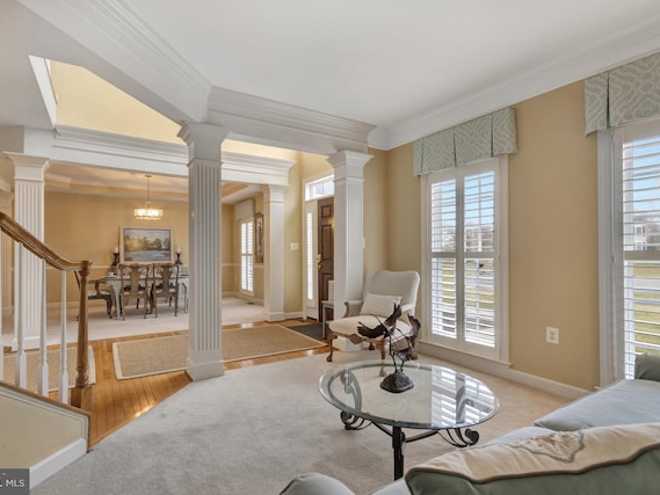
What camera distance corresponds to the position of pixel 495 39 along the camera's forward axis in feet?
8.43

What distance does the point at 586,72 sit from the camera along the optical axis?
2.71m

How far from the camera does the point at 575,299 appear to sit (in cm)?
280

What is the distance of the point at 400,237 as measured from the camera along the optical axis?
4.34 metres

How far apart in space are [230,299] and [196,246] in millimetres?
5549

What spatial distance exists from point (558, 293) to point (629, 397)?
141 centimetres

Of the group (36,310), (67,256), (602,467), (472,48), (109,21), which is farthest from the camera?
(67,256)

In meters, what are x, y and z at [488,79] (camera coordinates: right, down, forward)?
(1.42, -1.51, 3.16)

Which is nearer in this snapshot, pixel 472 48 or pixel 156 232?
pixel 472 48

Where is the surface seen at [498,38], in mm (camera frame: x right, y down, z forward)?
(1219, -1518, 2558)

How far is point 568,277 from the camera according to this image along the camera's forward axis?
284 centimetres

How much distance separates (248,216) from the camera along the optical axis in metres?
8.12

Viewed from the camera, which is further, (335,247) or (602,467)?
(335,247)

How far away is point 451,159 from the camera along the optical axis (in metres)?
3.63

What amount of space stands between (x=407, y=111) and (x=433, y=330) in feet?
8.05

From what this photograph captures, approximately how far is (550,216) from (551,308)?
78 cm

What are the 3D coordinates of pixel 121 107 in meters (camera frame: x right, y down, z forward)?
(-2.78, -1.86, 4.52)

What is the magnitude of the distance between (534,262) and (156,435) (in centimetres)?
320

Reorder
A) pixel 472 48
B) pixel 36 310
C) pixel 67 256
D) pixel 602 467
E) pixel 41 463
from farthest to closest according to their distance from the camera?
pixel 67 256
pixel 36 310
pixel 472 48
pixel 41 463
pixel 602 467

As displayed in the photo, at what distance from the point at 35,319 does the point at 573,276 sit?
580cm

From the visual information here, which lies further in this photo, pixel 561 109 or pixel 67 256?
pixel 67 256

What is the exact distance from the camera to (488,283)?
3.35 metres

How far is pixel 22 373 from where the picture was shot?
1.82 m
